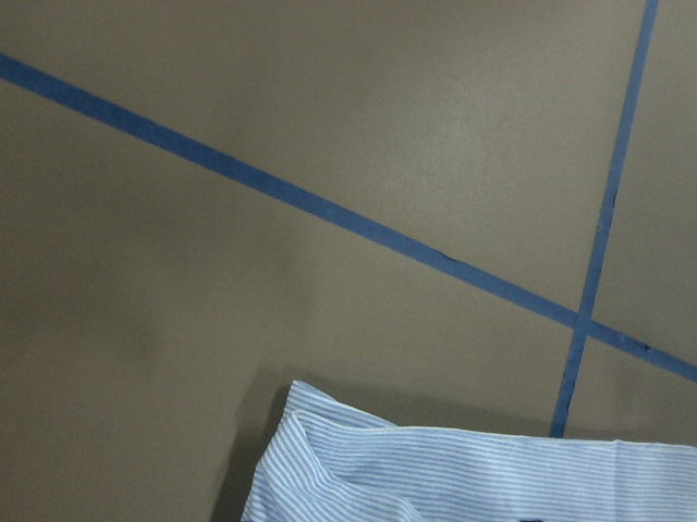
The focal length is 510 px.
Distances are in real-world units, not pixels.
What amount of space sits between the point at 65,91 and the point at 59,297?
3.50 inches

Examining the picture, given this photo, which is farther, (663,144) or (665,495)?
(663,144)

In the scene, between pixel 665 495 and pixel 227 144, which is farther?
pixel 665 495

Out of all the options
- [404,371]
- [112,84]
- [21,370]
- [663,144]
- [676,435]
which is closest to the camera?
[21,370]

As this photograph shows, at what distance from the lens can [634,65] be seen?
0.332m

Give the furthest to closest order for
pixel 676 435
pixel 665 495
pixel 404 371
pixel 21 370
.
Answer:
pixel 676 435 > pixel 665 495 > pixel 404 371 > pixel 21 370

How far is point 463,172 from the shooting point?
281mm

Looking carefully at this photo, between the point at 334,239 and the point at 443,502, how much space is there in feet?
0.451

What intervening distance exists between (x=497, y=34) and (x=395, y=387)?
212mm

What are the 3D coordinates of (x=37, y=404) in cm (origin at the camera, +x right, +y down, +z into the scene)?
(-12.6, 5.7, 20.5)

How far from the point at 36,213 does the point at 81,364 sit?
0.066 meters

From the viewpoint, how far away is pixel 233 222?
23.7 cm

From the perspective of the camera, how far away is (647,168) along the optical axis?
327mm

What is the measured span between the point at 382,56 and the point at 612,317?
0.205 m

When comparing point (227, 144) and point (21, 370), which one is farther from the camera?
point (227, 144)

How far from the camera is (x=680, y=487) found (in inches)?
11.47

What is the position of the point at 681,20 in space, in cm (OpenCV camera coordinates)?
(23.3, -17.1, 35.2)

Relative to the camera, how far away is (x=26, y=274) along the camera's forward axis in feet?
0.682

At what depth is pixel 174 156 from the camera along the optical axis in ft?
0.759

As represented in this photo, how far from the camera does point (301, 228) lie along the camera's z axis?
0.247m

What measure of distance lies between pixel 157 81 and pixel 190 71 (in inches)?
0.62

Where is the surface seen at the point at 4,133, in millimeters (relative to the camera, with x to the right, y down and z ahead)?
(-143, -55, 210)

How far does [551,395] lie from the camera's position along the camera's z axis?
0.940 feet
